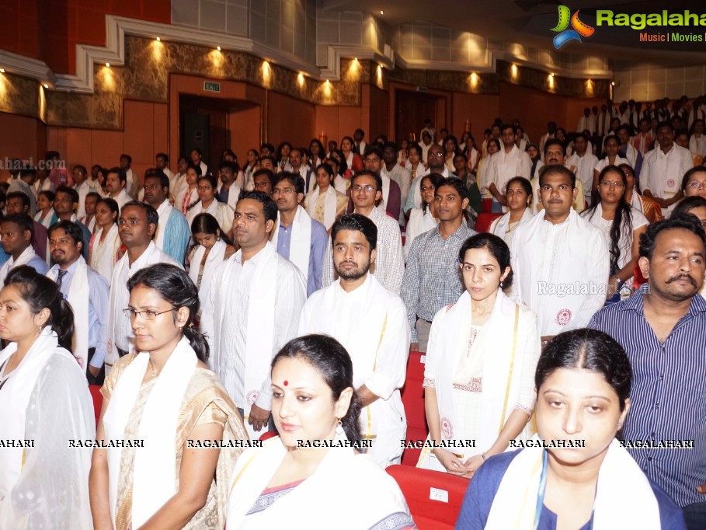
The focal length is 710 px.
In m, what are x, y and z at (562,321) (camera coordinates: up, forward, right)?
(-0.30, 3.79, 1.12)

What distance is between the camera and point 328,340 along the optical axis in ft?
6.39

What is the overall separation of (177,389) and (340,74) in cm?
1422

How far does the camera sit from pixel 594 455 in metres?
1.61

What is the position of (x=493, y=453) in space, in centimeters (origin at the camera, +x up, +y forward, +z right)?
(-70, 264, 52)

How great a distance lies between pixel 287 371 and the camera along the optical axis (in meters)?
1.86

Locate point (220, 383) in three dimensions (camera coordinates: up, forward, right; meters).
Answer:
(-0.39, 2.30, -0.43)

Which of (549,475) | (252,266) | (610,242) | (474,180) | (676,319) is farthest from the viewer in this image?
(474,180)

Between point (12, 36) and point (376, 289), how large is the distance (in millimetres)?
9642

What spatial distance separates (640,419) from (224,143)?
43.2 ft

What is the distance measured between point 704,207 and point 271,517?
2.64 m

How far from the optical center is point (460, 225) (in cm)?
425

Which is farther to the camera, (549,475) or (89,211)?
(89,211)

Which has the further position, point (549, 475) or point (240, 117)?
point (240, 117)

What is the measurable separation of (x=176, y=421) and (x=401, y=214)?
7.13m

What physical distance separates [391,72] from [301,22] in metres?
3.05

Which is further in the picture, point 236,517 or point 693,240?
point 693,240

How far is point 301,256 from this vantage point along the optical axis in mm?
5049

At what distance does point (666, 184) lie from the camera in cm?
910

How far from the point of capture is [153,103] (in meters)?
13.1

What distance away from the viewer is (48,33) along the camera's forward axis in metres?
12.0

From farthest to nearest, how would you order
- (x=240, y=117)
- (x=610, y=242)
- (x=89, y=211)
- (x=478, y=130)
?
(x=478, y=130) > (x=240, y=117) > (x=89, y=211) > (x=610, y=242)

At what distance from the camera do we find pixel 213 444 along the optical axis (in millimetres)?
2135
